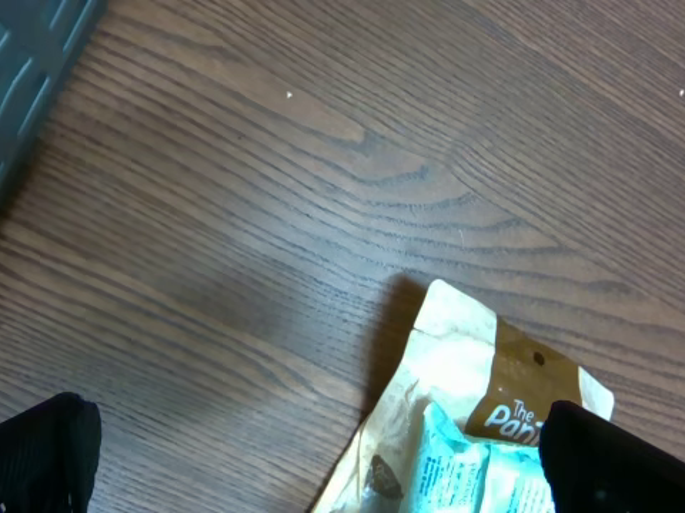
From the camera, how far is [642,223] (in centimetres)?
29.0

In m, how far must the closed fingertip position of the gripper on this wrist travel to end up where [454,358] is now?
0.142

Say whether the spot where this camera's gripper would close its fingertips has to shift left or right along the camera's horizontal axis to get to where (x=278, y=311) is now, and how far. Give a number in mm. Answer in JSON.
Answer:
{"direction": "left", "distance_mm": 26}

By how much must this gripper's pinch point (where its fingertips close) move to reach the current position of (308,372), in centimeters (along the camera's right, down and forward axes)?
(-1.1, 2.7, 14.8)

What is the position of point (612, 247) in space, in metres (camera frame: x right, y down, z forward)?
(0.161, -0.006, 0.285)

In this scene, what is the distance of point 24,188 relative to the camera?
0.207 meters

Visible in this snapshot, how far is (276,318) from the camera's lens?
0.238m

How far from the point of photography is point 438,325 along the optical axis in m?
0.223

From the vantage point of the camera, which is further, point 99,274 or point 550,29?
point 550,29

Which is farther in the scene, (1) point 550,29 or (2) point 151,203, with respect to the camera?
(1) point 550,29

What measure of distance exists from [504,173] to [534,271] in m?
0.059

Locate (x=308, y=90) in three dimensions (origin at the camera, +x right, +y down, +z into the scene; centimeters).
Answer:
(-1.8, -8.6, 23.8)

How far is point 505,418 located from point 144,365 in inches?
6.97

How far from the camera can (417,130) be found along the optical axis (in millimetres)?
253

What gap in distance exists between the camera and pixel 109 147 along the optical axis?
0.215 metres

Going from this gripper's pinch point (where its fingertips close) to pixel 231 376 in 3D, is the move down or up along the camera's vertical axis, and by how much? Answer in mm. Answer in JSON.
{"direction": "down", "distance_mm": 28}

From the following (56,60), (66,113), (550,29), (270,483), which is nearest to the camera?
(56,60)

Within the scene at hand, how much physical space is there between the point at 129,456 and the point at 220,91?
0.187 m

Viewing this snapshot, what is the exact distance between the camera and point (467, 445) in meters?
0.215

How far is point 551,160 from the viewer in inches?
10.76

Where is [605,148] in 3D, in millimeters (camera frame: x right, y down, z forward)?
(155, -64, 282)

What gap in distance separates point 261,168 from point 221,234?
3.9cm

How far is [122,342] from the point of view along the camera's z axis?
0.721 feet

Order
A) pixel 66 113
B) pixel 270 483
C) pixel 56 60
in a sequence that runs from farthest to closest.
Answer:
pixel 270 483 → pixel 66 113 → pixel 56 60

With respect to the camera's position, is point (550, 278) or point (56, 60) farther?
point (550, 278)

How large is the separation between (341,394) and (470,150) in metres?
0.150

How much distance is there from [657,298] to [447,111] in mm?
175
